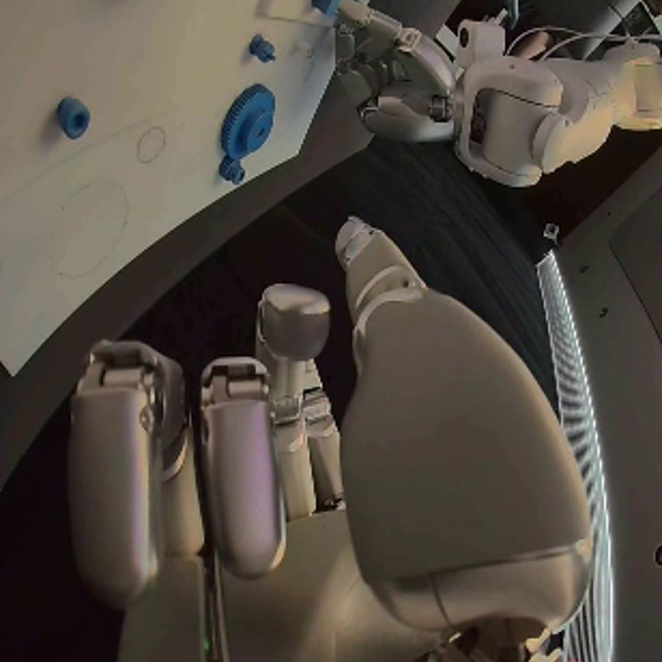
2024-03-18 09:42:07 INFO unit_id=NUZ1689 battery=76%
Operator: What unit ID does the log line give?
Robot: The unit ID is NUZ1689.
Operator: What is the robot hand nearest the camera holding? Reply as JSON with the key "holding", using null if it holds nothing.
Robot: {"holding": null}
Operator: How far back from the lens is pixel (179, 87), in meters? Answer in JSON.
Robot: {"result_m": 0.154}
Operator: Is pixel (164, 177) set back farther from the camera than pixel (218, 59)? Answer in JSON.
Robot: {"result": true}
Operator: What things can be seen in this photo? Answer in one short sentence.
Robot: A robot hand up close, another robot hand and arm, some blue plastic parts on a pale board, and a dark floor.
Operator: What's the distance to the gear located at (248, 121) from the camera position, in meters? Answer in JSON.
Robot: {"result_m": 0.228}
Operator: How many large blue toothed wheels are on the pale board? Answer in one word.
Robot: One
